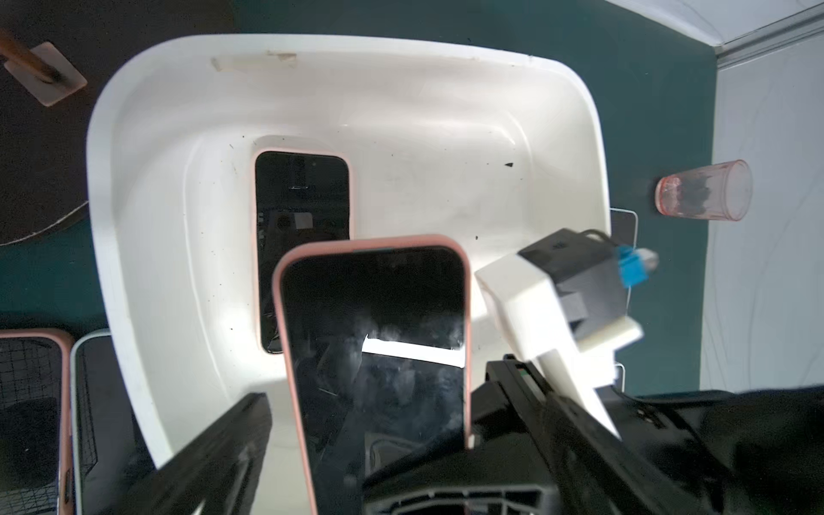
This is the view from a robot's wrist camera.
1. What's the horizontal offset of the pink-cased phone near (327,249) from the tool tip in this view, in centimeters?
Best guess: 3 centimeters to the left.
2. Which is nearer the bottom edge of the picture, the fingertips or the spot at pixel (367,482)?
The spot at pixel (367,482) is closer to the bottom edge than the fingertips.
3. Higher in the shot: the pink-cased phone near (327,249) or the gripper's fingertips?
The pink-cased phone near (327,249) is higher in the shot.
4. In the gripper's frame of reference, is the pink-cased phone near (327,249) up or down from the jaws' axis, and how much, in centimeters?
Move 4 centimeters up.
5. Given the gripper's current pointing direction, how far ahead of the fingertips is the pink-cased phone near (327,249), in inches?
1 inch or so.
